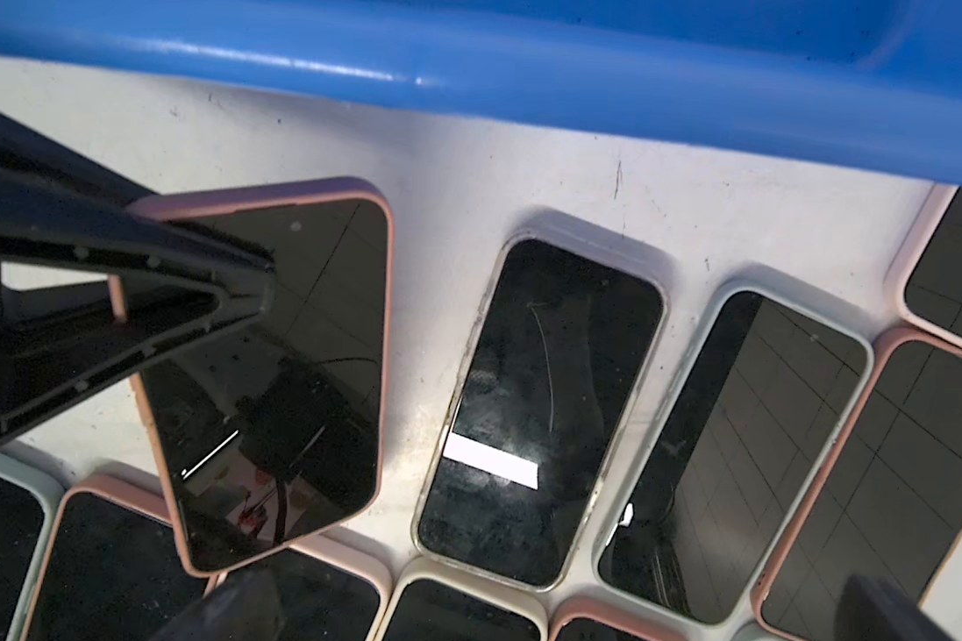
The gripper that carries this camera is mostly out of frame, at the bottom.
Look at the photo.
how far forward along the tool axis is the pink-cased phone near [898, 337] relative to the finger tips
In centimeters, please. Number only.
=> 15.5
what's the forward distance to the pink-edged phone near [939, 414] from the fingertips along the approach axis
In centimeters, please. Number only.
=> 14.7
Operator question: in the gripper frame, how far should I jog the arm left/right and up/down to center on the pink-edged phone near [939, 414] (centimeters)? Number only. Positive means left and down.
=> -16.6, 8.0
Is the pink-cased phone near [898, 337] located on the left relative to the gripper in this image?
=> No
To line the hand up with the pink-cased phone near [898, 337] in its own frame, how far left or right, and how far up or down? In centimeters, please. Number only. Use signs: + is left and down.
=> -14.4, 4.8
